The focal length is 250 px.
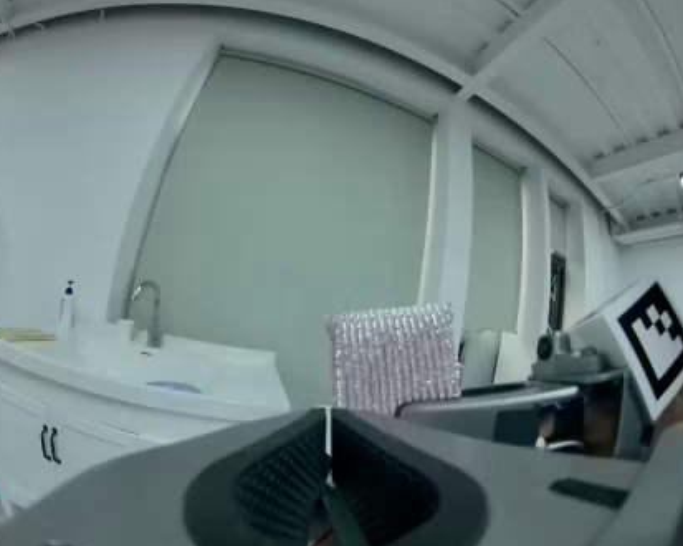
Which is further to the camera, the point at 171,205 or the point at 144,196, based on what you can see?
the point at 171,205

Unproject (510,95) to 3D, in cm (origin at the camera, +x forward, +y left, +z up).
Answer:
(150.6, -129.5, 137.7)

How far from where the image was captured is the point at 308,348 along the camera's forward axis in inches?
48.51

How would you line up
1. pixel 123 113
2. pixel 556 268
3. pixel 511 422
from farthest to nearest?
pixel 556 268, pixel 123 113, pixel 511 422

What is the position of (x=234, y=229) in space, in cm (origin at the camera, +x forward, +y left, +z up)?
(118.5, 53.7, 22.5)

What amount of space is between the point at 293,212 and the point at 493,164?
1802 millimetres

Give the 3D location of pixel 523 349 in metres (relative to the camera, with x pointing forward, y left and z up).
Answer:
(1.717, -1.473, -0.602)

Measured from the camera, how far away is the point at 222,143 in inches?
47.65

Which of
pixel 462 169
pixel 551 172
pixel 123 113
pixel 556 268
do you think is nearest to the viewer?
pixel 123 113

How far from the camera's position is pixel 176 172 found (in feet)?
3.660

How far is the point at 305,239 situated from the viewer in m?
1.296

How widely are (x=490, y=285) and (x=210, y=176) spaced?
198.5 centimetres

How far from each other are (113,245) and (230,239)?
1.796 ft

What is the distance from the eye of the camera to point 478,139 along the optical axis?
1.832 metres

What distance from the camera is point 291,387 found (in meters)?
1.178

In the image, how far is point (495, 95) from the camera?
4.913 feet

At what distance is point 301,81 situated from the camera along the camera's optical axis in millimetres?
1407

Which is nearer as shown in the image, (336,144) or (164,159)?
(164,159)

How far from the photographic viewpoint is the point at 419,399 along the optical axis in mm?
138

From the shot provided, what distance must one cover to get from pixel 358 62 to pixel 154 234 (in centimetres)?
160.8

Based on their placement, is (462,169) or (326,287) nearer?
(326,287)

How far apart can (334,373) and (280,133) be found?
150.0 cm

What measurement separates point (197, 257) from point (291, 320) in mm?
563
